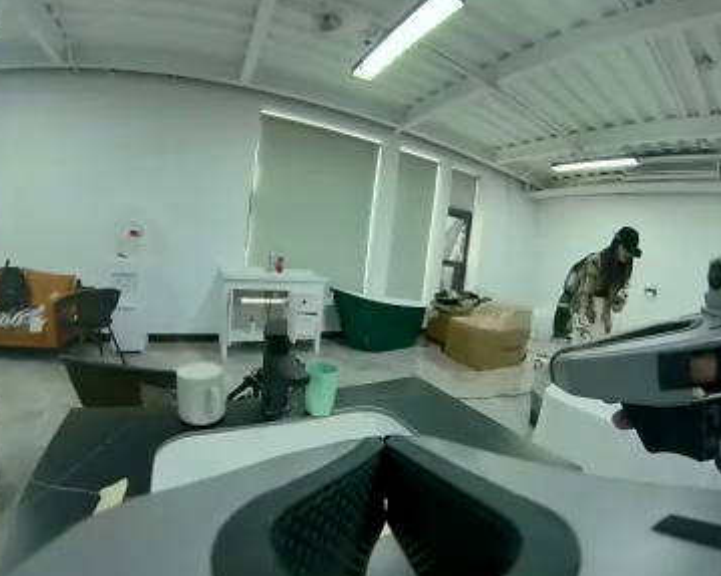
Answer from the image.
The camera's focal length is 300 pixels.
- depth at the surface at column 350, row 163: 3.6 m
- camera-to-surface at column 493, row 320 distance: 3.1 m
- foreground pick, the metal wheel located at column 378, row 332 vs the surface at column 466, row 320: not in frame
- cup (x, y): column 318, row 390
